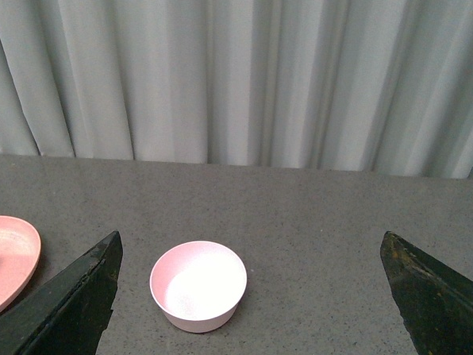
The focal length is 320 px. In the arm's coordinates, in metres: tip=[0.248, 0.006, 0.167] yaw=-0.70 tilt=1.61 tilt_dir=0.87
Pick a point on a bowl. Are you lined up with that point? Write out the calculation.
Bowl: pixel (199, 286)
Where the gripper would land if lowered straight down: below the picture
Offset right in the picture ≈ -0.042 m
Offset up in the picture ≈ 0.231 m
Picture right, in the arm's axes = (cos(yaw), sin(yaw)) = (cos(-0.70), sin(-0.70)) = (0.765, -0.644)
Picture up, in the arm's axes = (-sin(yaw), cos(yaw)) = (0.644, 0.765)
Move = offset right × picture right + offset up × picture up = -0.042 × (0.765, -0.644) + 0.231 × (0.644, 0.765) = (0.117, 0.204) m
Target = tip + move = (0.248, 0.006) + (0.117, 0.204) = (0.365, 0.210) m
Length of the move = √(0.117² + 0.204²) = 0.235 m
Lined up (within 0.02 m)? 0.235 ≥ 0.02, so no
